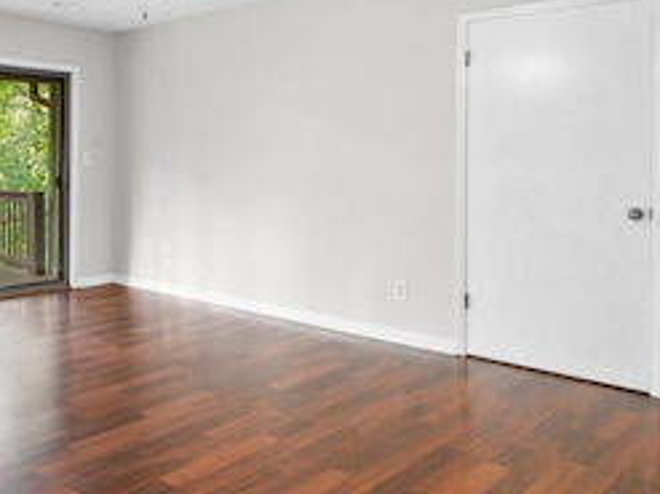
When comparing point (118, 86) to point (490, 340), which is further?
point (118, 86)

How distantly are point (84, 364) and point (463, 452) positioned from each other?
203 cm

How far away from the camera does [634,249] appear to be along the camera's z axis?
423cm

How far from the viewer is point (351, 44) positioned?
196 inches

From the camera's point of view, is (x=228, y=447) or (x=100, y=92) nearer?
(x=228, y=447)

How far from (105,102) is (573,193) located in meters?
3.99

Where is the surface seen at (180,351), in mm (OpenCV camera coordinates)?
(-956, 650, 4413)

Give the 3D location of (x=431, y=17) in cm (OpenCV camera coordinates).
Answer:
(59, -147, 465)

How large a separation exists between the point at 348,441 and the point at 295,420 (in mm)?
295

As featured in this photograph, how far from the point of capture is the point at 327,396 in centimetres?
382

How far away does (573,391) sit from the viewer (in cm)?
427

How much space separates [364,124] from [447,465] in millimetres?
2526

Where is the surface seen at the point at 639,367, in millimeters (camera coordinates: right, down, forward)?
(1478, 574, 4290)

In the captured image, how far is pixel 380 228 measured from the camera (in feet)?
16.5

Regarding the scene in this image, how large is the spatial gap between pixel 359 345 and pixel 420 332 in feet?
1.30

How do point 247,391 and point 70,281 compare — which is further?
point 70,281

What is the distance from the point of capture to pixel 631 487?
3130 millimetres

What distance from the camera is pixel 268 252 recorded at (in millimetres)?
5558

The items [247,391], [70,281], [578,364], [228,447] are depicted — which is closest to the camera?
[228,447]

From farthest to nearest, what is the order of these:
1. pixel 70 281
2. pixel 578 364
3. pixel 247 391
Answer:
pixel 70 281, pixel 578 364, pixel 247 391

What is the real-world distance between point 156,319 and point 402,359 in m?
1.77

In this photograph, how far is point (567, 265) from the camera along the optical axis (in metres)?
4.42

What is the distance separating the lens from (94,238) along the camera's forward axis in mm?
6337
